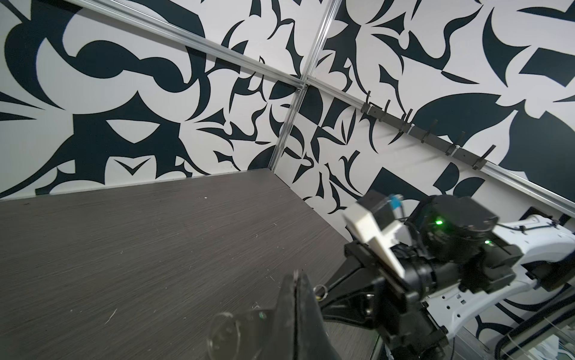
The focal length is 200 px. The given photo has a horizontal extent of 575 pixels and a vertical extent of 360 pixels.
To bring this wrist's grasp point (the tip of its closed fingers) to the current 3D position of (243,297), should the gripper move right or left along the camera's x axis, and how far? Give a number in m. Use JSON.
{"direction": "left", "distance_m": 0.115}

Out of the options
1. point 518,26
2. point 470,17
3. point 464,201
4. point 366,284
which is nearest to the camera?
point 366,284

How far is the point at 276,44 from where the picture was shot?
736mm

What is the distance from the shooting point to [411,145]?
695mm

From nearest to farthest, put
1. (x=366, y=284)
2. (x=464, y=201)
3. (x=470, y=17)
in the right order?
1. (x=366, y=284)
2. (x=464, y=201)
3. (x=470, y=17)

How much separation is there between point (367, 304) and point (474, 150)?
61.6 centimetres

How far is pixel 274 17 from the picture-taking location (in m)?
0.674

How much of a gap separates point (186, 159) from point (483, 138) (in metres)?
0.941

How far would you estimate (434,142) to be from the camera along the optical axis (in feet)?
2.077

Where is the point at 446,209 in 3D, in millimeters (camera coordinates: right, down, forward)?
(174, 40, 231)

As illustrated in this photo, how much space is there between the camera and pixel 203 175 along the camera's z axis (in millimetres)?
793

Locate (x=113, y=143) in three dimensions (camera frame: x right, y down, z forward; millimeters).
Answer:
(-483, -71, 532)

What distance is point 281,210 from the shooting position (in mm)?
783

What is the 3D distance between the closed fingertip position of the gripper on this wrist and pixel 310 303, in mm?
23

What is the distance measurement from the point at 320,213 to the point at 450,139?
555 millimetres

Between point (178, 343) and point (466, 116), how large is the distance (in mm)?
873

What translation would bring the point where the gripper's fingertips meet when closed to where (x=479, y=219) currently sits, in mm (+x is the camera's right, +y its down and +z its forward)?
(203, -2, 126)

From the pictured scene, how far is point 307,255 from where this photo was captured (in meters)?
0.643

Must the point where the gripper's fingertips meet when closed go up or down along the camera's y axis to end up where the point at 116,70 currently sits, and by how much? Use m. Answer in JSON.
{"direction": "up", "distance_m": 0.271}

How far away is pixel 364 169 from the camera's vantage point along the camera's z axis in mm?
801

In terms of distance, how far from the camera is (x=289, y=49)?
0.789 metres

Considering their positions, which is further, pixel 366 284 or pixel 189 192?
pixel 189 192

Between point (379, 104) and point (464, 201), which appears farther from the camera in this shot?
point (379, 104)

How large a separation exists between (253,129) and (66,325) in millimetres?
707

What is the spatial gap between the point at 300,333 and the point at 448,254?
0.801 feet

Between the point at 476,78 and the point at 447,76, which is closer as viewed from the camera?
the point at 476,78

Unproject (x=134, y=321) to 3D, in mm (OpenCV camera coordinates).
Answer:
(-277, 240, 347)
